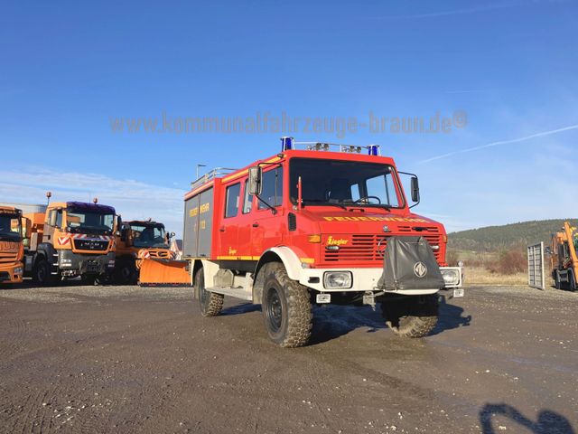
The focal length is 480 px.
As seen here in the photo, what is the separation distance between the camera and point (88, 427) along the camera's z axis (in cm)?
358

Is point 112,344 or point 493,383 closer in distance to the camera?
point 493,383

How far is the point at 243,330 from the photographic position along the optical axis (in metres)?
7.98

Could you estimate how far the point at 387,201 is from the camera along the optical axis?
7297mm

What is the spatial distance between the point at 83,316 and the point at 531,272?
744 inches

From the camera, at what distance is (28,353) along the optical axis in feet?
19.8

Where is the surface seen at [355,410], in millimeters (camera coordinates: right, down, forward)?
(559, 1631, 4016)

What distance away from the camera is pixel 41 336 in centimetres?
714

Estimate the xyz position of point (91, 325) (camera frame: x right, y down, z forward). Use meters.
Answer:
(-3.41, 1.88, 8.25)

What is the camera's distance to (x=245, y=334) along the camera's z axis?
7.54 meters

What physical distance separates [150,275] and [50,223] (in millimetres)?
4112

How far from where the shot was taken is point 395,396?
14.5 ft

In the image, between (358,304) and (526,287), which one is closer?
(358,304)

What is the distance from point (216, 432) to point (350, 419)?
3.50 feet

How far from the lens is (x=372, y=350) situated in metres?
6.49

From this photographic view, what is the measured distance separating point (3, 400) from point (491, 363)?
17.3 feet

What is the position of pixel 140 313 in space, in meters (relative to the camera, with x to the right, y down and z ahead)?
(-3.13, 2.03, 10.05)

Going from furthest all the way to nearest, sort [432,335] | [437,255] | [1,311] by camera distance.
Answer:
[1,311] → [432,335] → [437,255]

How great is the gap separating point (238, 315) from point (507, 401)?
6.40m

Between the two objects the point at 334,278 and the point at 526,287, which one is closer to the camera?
the point at 334,278

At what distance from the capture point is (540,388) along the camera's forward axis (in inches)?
188

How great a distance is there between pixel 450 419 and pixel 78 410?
304cm

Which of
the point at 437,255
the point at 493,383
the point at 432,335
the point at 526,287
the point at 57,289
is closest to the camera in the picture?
the point at 493,383
